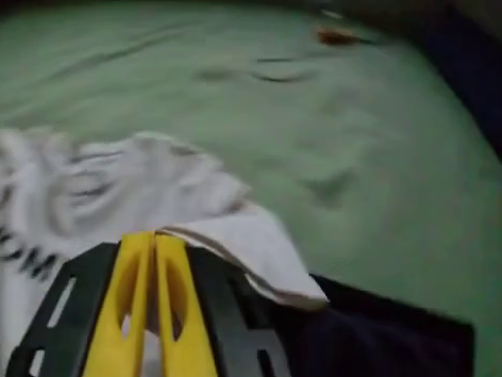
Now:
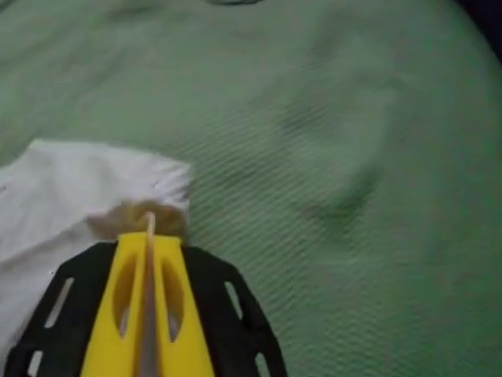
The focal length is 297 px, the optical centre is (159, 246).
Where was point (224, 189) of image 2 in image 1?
[252, 167]
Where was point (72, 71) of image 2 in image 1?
[168, 101]
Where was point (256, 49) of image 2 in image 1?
[281, 106]
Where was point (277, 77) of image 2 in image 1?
[291, 121]
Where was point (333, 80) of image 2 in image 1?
[326, 127]
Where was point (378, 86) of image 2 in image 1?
[357, 133]
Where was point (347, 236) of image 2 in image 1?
[324, 201]
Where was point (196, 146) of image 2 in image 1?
[238, 146]
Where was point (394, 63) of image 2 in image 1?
[373, 122]
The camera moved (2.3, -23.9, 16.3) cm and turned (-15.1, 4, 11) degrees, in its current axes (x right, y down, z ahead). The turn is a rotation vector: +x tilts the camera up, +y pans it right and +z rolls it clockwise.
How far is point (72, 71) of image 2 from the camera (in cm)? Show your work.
Same point in image 1: (168, 101)
Lens distortion: too large to triangulate
Depth ≈ 37.4 cm
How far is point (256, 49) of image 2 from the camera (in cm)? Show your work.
Same point in image 1: (281, 106)
Lens distortion: too large to triangulate
Depth ≈ 35.7 cm
